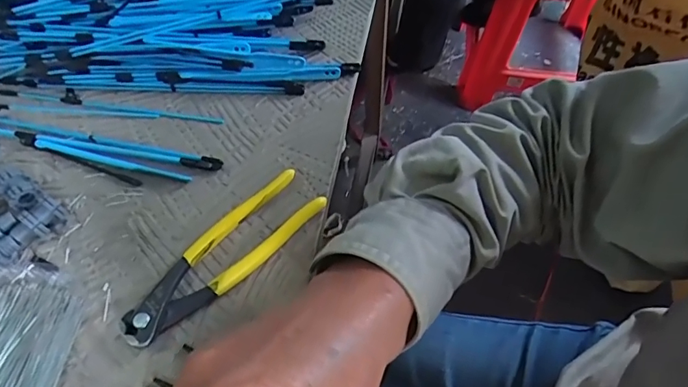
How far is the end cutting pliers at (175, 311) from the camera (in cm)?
35.9
